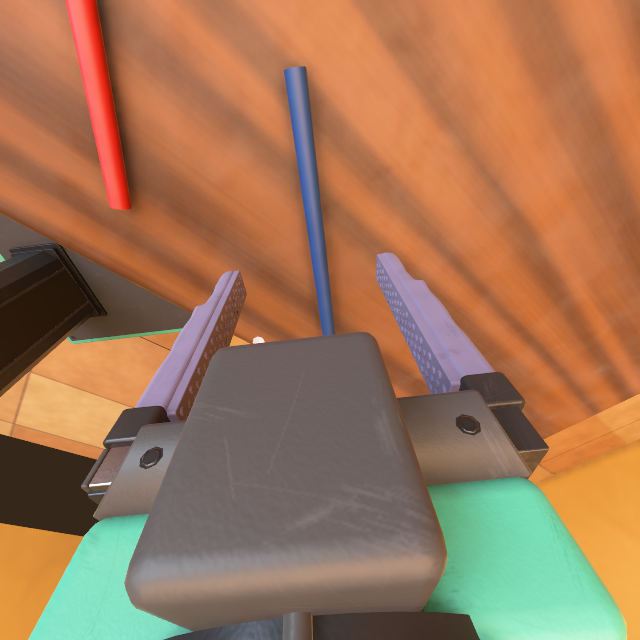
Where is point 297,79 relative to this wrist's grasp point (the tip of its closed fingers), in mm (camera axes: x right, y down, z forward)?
(-5, -97, -25)

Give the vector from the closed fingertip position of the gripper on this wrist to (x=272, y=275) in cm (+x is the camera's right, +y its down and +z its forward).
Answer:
(-3.1, -0.8, 5.1)

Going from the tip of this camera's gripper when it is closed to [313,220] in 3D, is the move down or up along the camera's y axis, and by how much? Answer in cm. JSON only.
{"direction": "up", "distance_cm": 3.9}

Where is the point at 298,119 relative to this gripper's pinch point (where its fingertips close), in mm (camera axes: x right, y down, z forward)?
(-6, -83, -15)

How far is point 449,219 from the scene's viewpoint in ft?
0.649

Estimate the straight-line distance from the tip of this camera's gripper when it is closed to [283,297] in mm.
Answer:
68

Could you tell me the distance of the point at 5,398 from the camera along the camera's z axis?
4.298ft

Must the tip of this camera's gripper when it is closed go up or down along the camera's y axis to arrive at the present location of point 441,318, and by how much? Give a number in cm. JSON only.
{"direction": "down", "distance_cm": 2.7}

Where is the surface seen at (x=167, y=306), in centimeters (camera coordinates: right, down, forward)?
(-43.5, -3.9, 77.9)

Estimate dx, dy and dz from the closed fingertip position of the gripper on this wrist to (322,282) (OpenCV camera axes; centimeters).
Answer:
(0.8, -0.1, 4.4)

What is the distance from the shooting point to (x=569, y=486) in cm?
194.9

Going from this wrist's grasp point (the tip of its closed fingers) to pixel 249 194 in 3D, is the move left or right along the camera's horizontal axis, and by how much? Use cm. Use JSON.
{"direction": "left", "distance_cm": 4.1}

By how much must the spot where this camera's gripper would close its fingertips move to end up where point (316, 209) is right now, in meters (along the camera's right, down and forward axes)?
(0.004, -0.045, 0.013)

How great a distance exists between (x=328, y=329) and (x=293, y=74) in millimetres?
167

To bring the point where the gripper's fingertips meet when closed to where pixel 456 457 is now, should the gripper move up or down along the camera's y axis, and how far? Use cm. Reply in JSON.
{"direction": "down", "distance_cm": 5.4}

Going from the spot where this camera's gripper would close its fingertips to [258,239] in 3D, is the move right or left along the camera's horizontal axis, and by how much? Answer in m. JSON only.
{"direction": "left", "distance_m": 0.039}

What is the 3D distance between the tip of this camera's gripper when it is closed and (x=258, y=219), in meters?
0.062

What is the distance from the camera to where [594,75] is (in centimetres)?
15.5
